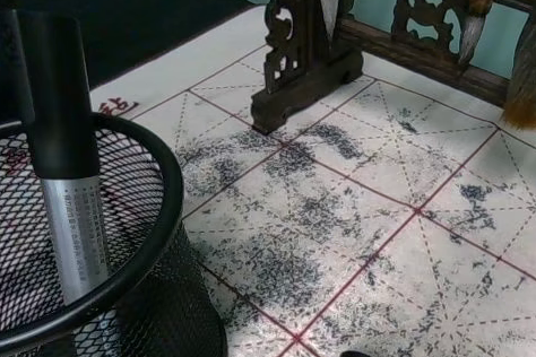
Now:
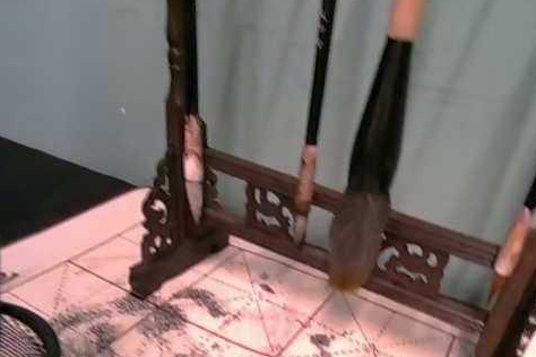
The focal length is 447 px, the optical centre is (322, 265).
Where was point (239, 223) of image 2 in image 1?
[383, 36]
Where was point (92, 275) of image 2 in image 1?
[212, 106]
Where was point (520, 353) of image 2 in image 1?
out of view
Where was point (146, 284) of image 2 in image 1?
[270, 116]
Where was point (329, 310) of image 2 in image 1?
[485, 157]
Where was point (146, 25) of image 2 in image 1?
out of view
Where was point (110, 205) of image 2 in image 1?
[227, 26]
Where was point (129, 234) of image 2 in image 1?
[250, 60]
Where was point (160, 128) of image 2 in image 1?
out of view
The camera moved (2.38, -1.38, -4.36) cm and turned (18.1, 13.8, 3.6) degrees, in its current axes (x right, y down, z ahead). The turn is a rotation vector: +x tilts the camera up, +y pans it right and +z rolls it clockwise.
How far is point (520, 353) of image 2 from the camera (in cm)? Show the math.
In image 1: out of view, so can't triangulate
Depth by eye ~ 23.2 cm
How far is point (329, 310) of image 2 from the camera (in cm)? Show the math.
In image 1: (485, 157)
Lens distortion: small
With the camera's turn undone = (485, 157) rotated by (-18.1, -13.8, -3.6) degrees = (365, 297)
Disparity in x = 365 - 329 = 36 px
Pixels from centre = 365 - 322 = 43 px
Depth = (focal length * move right - pixels from centre * move ahead) / disparity = (447 * 2.38 - 43 * (-4.36)) / 36 = (1063.86 - (-187.48)) / 36 = 1251.34 / 36 = 34.8 cm
